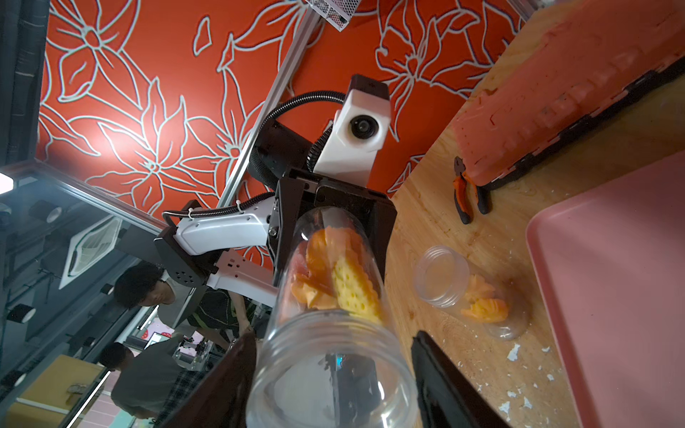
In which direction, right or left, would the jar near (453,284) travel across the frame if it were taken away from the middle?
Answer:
right
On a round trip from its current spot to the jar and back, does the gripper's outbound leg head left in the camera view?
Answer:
no
